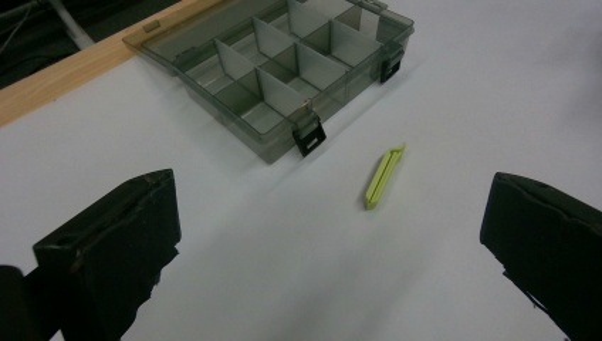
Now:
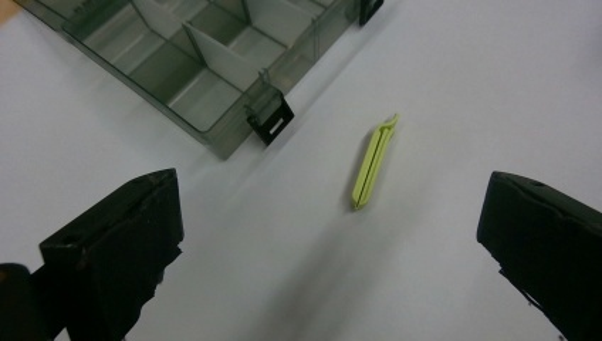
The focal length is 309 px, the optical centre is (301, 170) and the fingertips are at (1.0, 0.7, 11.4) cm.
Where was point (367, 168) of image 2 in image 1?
[379, 177]
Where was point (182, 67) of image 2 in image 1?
[247, 98]
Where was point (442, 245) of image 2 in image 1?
[438, 243]
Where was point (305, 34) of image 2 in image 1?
[340, 80]
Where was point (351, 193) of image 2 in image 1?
[365, 195]
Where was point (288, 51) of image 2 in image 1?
[327, 90]
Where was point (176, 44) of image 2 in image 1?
[242, 83]
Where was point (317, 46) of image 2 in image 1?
[347, 91]
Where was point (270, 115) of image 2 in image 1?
[309, 133]
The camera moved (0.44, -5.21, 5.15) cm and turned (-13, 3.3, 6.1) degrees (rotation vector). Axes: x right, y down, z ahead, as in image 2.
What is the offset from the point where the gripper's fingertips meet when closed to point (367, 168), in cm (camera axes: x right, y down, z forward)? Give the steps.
In image 1: (379, 177)
Lens distortion: small
Without the rotation = (379, 177) rotated by (13, -3.3, -6.1) degrees = (358, 99)
Shift in y = 99 - 168 = -69 px
Pixels from centre = 99 - 170 = -71 px
Depth = (focal length * move down - pixels from centre * move ahead) / shift = (309 * (-5.21) - (-71) * 5.15) / (-69) = (-1609.89 - (-365.65)) / (-69) = -1244.24 / (-69) = 18.0 cm
Right of the camera = (x - centre x) * depth / focal length = (367 - 301) * 18.0 / 309 = 3.8 cm
Down from the camera = (y - centre y) * depth / focal length = (168 - 170) * 18.0 / 309 = -0.1 cm
From the fingertips = (right, down, depth) - fingertips = (3.8, -0.1, 18.0) - (1.0, 0.7, 11.4) = (2.8, -0.8, 6.6) cm
If I closed now, would that point be between the fingertips? no
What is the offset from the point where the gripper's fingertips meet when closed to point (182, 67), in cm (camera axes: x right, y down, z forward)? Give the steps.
In image 1: (247, 98)
Lens distortion: small
Without the rotation = (247, 98) rotated by (13, -3.3, -6.1) degrees = (211, 25)
Shift in y = 25 - 67 = -42 px
Pixels from centre = 25 - 170 = -145 px
Depth = (focal length * move down - pixels from centre * move ahead) / shift = (309 * (-5.21) - (-145) * 5.15) / (-42) = (-1609.89 - (-746.75)) / (-42) = -863.14 / (-42) = 20.6 cm
Right of the camera = (x - centre x) * depth / focal length = (182 - 301) * 20.6 / 309 = -7.9 cm
Down from the camera = (y - centre y) * depth / focal length = (67 - 170) * 20.6 / 309 = -6.9 cm
From the fingertips = (right, down, depth) - fingertips = (-7.9, -6.9, 20.6) - (1.0, 0.7, 11.4) = (-8.9, -7.6, 9.2) cm
If I closed now, would that point be between the fingertips? no
